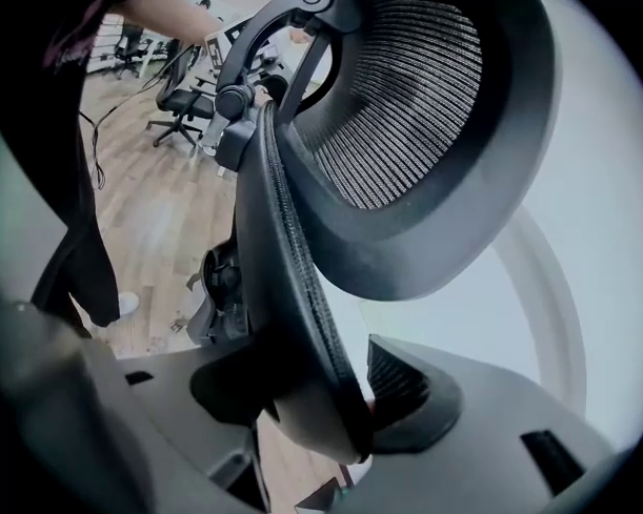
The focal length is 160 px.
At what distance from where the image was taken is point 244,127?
21.4cm

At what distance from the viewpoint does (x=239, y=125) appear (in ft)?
0.697

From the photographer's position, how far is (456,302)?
0.562m

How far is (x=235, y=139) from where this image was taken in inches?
8.88
